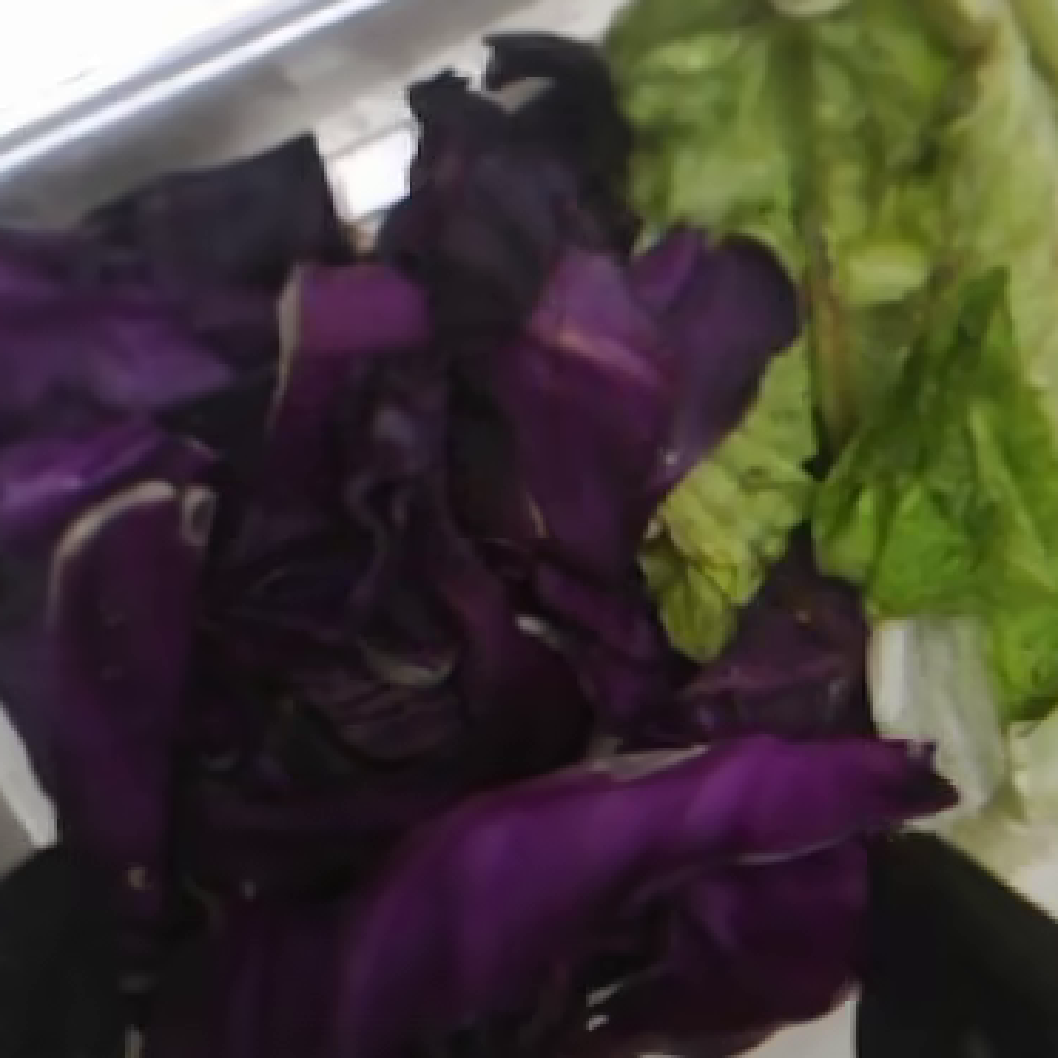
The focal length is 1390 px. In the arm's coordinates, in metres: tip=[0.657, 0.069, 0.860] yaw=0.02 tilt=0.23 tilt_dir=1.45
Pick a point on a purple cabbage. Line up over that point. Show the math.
Purple cabbage: at (422, 655)
Where the gripper would land: (477, 812)
Gap right in the image ≈ -0.006 m
Gap up in the image ≈ 0.017 m
Image right, in the arm's axes = (cos(yaw), sin(yaw)) = (cos(0.02), sin(0.02)) = (1.000, 0.020)
Image up, in the arm's axes = (-sin(yaw), cos(yaw)) = (-0.020, 1.000)
Move = gap right * image right + gap up * image up = -0.006 * (1.000, 0.020) + 0.017 * (-0.020, 1.000) = (-0.006, 0.017) m
New position = tip + move = (0.657, 0.069) + (-0.006, 0.017) = (0.651, 0.086) m
Distance to move = sqrt((-0.006)^2 + 0.017^2) = 0.018 m
Lined up already (within 0.02 m)? 0.018 < 0.02, so yes
